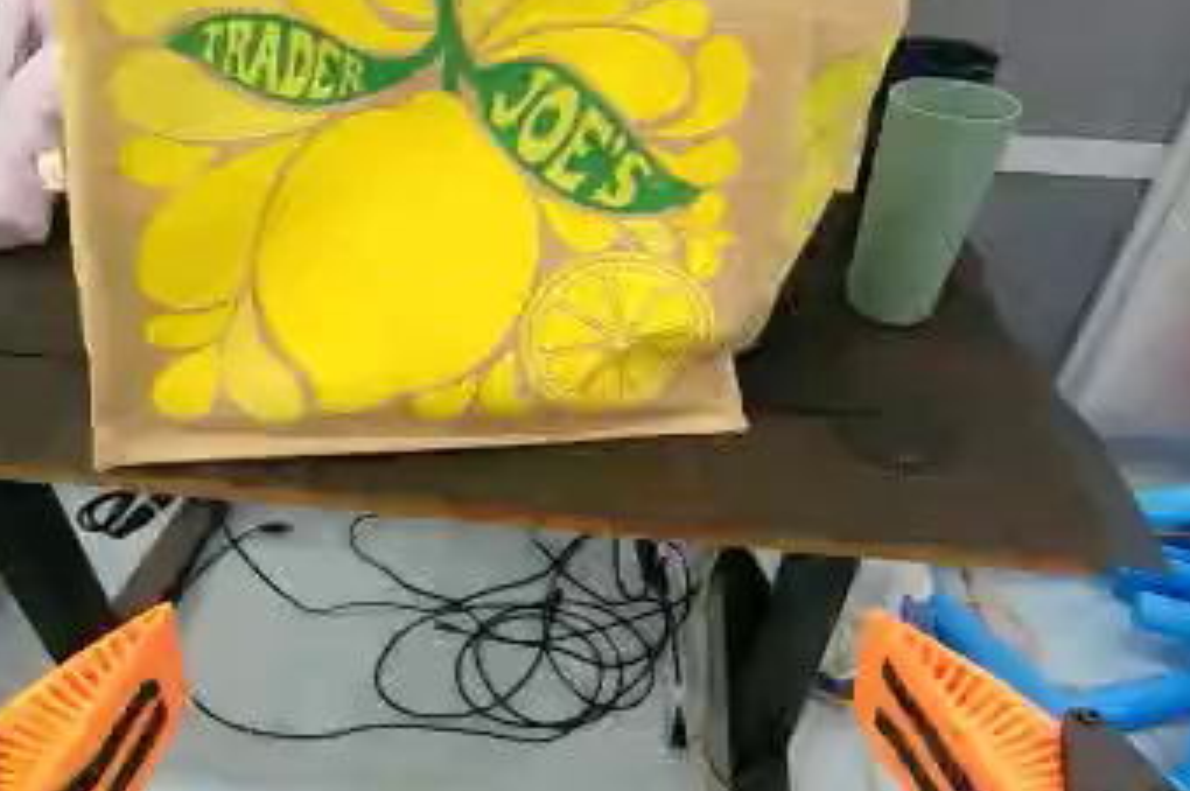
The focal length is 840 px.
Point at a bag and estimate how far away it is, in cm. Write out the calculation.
Location: (425, 271)
Endpoints: (64, 137), (819, 215)
Span in pixels = √((819 − 64)² + (215 − 137)²) = 759 px
Actual span ≈ 42.7 cm
Distance from the camera = focal length × actual span ÷ span in pixels = 840 × 42.7 ÷ 759 = 47.3 cm
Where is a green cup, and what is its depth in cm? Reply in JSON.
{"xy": [932, 197], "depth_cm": 63.0}
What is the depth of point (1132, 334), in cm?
110.3
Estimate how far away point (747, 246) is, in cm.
50.4
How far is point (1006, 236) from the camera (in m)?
1.02
